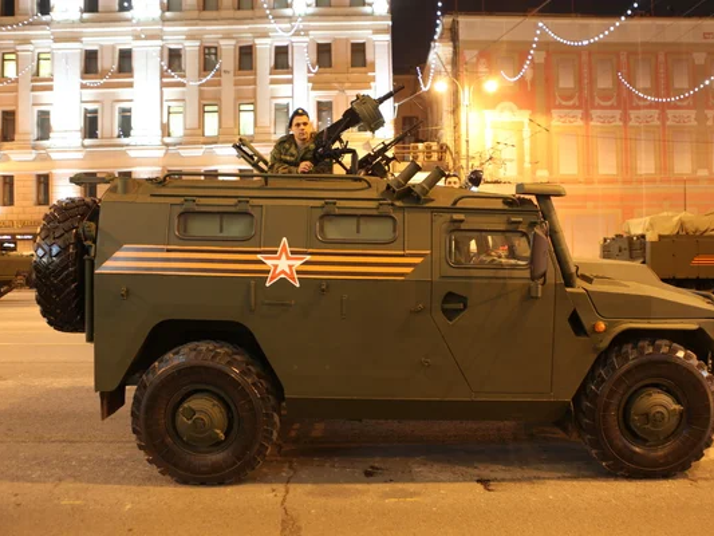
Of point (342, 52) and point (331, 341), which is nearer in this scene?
point (331, 341)

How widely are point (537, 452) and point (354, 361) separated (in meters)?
1.98

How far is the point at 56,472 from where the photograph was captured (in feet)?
17.4

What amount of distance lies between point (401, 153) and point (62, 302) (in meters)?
26.0

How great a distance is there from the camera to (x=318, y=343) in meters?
4.96

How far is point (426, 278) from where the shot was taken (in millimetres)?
4938

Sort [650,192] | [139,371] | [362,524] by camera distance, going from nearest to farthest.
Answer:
[362,524] → [139,371] → [650,192]

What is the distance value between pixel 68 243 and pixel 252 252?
140 centimetres

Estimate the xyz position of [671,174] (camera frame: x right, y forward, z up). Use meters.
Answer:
(17.06, 35.71, 5.04)

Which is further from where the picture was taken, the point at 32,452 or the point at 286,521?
the point at 32,452

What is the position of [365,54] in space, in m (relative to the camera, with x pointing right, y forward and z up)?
(0.45, 37.15, 11.96)

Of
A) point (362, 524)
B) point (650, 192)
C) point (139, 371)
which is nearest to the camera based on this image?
point (362, 524)

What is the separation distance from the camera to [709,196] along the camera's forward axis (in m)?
35.9

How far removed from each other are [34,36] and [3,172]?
785cm

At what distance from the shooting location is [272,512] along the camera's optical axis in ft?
14.7

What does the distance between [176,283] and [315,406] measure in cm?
140

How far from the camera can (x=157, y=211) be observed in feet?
16.6

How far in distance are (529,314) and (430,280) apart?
0.78 metres

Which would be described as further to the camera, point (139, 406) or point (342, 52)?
point (342, 52)

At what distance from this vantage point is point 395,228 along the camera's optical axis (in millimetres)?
5027

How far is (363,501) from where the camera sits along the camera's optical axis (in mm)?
4668

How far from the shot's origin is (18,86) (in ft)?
124

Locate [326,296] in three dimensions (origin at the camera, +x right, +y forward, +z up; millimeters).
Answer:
(-229, 4942, -214)
